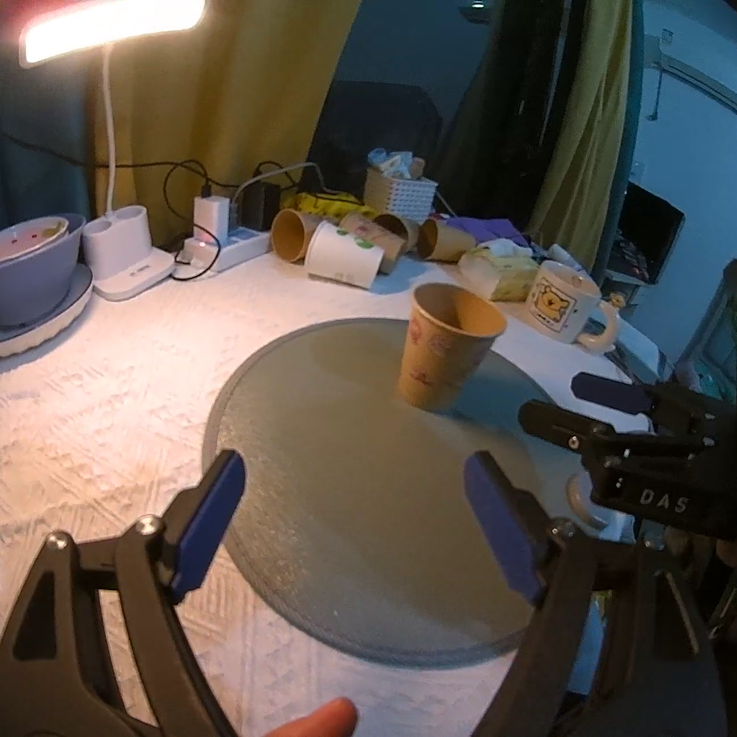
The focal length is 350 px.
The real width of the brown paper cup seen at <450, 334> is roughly 5.8 centimeters.
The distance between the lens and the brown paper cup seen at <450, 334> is 21.4 centimeters.
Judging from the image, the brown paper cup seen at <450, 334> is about 9.8 centimeters long.
